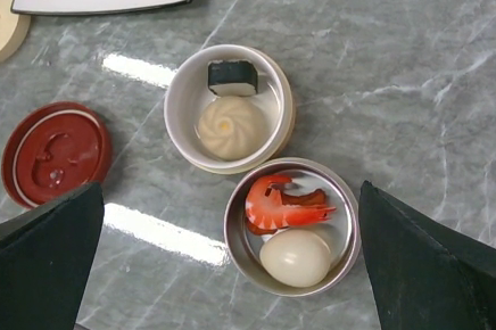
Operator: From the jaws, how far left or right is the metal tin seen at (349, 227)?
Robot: Just about 0.097 metres to the right.
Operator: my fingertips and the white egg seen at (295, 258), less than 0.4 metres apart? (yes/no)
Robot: Yes
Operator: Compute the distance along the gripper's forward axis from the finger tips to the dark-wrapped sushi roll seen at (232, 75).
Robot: 0.210 metres forward.
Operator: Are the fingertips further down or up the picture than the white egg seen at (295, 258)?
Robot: In the picture, the fingertips appear further up.
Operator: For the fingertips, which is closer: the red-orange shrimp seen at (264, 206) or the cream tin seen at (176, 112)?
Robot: Pretty sure it's the red-orange shrimp.
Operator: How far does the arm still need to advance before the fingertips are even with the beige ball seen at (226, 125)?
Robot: That'd be 0.179 metres.
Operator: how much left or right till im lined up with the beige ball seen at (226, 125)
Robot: Should be 0.011 metres to the left.
